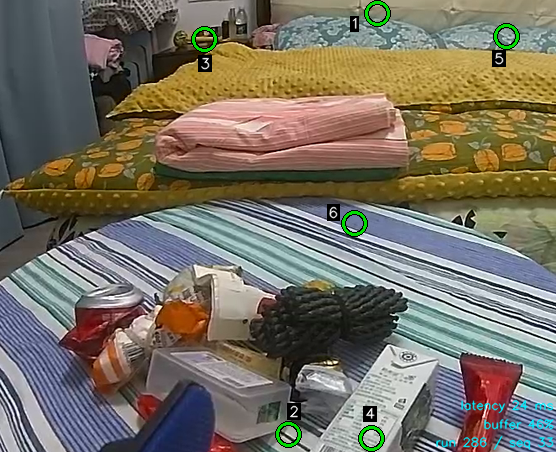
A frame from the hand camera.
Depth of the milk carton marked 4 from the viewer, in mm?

269

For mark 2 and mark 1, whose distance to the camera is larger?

mark 1

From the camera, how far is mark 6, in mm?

626

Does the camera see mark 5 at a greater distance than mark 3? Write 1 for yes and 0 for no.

0

